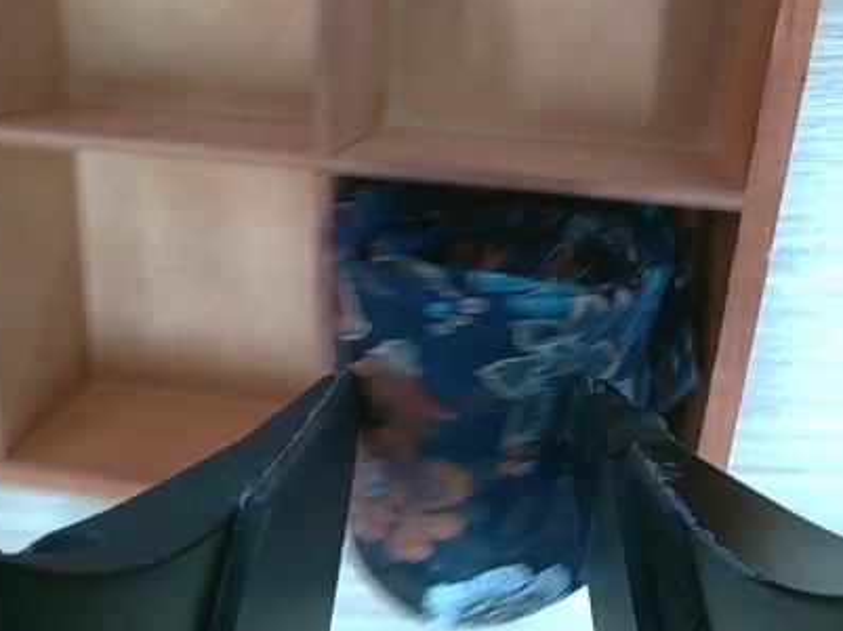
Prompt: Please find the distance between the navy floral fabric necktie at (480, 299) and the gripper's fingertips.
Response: From the end effector fingertips to the navy floral fabric necktie at (480, 299) it is 2.5 centimetres.

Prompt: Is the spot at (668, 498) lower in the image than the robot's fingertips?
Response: Yes.

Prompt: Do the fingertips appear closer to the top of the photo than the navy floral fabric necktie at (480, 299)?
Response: No.

